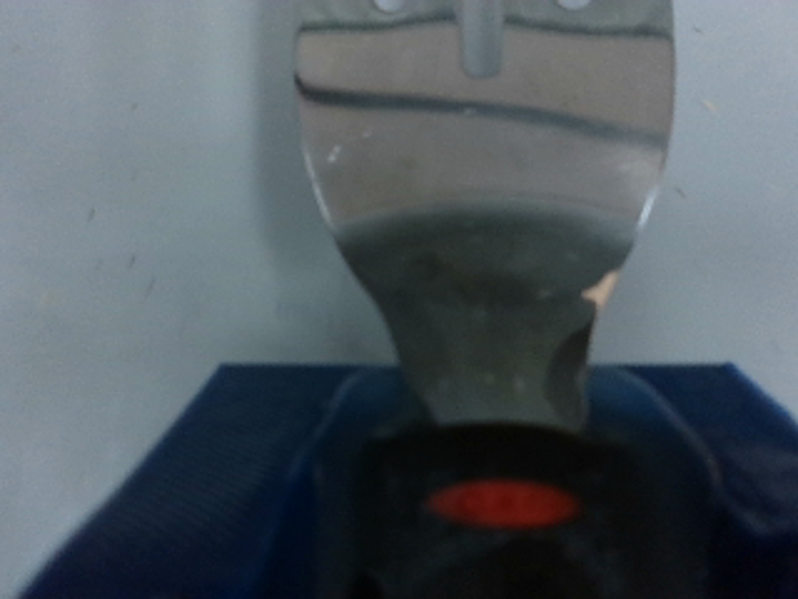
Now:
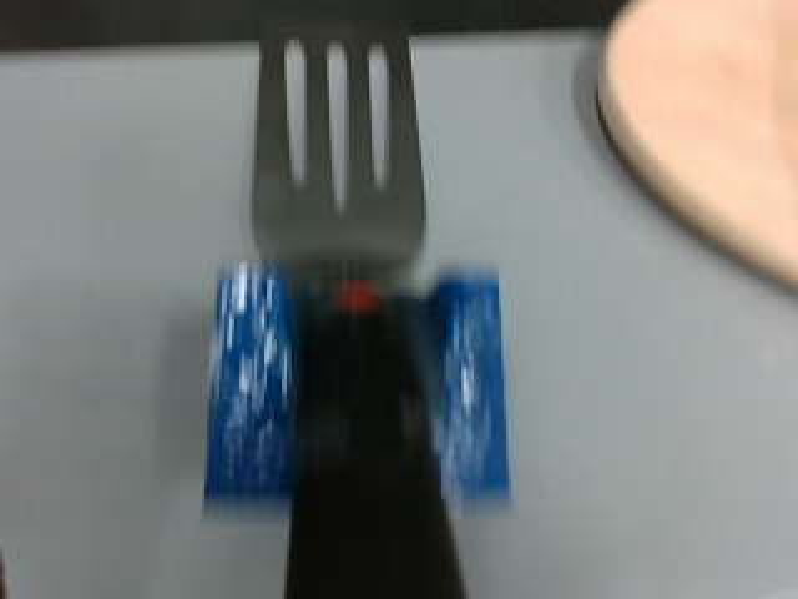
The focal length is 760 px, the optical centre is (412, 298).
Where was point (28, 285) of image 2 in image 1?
[9, 192]
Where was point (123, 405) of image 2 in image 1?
[141, 364]
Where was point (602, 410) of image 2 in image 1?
out of view
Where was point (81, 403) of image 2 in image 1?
[83, 361]
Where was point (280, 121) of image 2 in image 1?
out of view
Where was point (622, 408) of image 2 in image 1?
out of view
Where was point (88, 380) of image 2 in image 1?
[92, 328]
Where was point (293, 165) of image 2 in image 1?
out of view
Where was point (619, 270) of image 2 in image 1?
out of view
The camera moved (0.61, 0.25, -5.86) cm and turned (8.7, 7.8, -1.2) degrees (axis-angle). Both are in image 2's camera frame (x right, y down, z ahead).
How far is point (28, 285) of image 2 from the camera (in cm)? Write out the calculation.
Same point in image 1: (9, 192)
Lens distortion: small
With the camera's turn undone = (9, 192) rotated by (-8.7, -7.8, 1.2) degrees = (-128, 294)
Shift in x = -128 - 28 = -156 px
Pixels from centre = -128 - 412 = -540 px
Depth = (focal length · move right - pixels from centre · move ahead) / shift = (760 · 0.61 - (-540) · (-5.86)) / (-156) = (463.6 - 3164.4) / (-156) = -2700.8 / (-156) = 17.3 cm
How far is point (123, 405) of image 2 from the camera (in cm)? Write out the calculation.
Same point in image 1: (141, 364)
Lens distortion: small
With the camera's turn undone = (141, 364) rotated by (-8.7, -7.8, 1.2) degrees = (6, 483)
Shift in x = 6 - 123 = -117 px
Pixels from centre = 6 - 412 = -406 px
Depth = (focal length · move right - pixels from centre · move ahead) / shift = (760 · 0.61 - (-406) · (-5.86)) / (-117) = (463.6 - 2379.16) / (-117) = -1915.56 / (-117) = 16.4 cm
